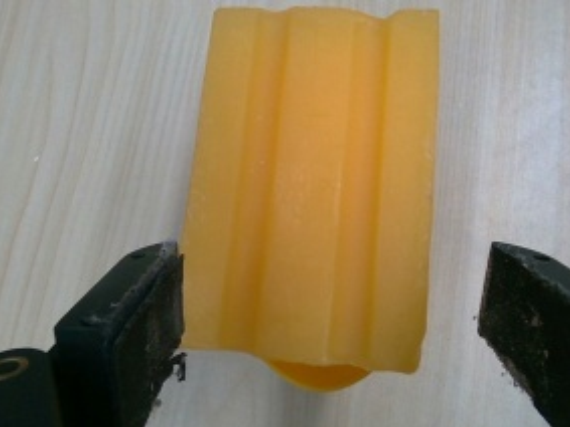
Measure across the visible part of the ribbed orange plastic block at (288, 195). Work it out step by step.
Physical span ≈ 7.0 cm
Endpoints: (191, 191), (432, 203)
Span in pixels = √((432 − 191)² + (203 − 191)²) = 241 px
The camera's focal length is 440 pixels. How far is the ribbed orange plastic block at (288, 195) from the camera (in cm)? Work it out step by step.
Depth = focal length × physical span ÷ span in pixels = 440 × 7.0 ÷ 241 = 12.8 cm
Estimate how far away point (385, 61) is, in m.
0.130
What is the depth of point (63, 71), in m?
0.241
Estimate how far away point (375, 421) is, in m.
0.193
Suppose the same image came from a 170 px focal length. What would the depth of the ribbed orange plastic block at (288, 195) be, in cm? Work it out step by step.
Depth = focal length × physical span ÷ span in pixels = 170 × 7.0 ÷ 241 = 4.9 cm
